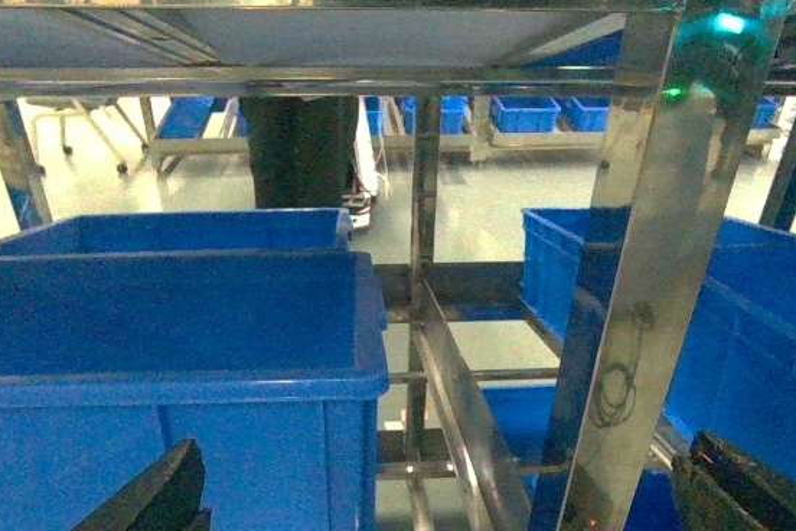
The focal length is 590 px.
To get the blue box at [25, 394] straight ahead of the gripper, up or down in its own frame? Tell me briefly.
You'd move down.

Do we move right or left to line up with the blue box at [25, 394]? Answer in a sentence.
With the gripper as reference, the blue box at [25, 394] sits to the left.

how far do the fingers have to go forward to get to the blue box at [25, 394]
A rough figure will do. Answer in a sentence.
Along the tool axis, the blue box at [25, 394] sits beyond the tool tip by 0.19 metres.

